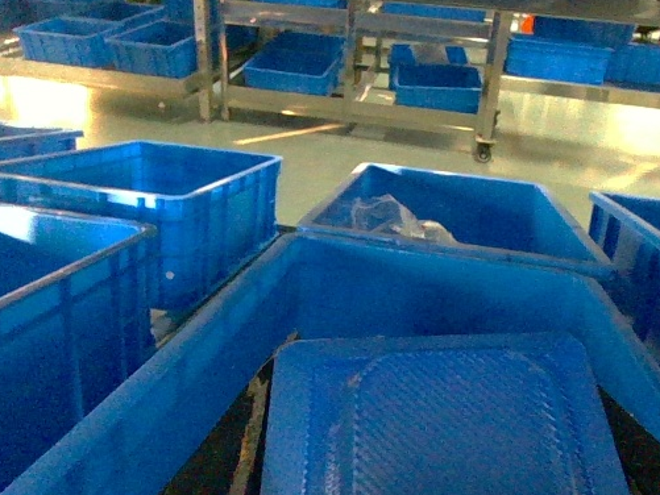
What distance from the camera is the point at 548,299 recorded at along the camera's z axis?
53.6cm

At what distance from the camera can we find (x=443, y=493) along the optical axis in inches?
2.43

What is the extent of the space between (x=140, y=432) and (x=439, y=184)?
796mm

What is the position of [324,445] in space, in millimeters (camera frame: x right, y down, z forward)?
(-1, 25, 66)

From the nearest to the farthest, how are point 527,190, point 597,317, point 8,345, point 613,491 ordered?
point 613,491, point 8,345, point 597,317, point 527,190

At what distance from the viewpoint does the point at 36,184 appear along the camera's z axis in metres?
0.721

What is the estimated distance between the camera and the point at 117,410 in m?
0.278

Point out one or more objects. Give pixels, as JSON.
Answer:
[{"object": "blue bin", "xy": [434, 286]}]

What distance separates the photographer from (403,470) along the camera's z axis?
0.207 ft

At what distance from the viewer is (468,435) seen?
0.213 feet

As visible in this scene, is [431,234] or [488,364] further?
[431,234]

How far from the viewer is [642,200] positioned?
93.4 centimetres

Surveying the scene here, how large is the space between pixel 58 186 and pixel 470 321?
1.785 ft

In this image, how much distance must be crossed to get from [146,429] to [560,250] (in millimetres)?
604

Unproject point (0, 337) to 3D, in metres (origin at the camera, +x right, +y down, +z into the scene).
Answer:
(-0.228, 0.063, 0.389)

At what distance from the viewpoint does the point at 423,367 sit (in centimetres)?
7.0

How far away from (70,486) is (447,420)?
9.12 inches

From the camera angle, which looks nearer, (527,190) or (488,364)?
(488,364)
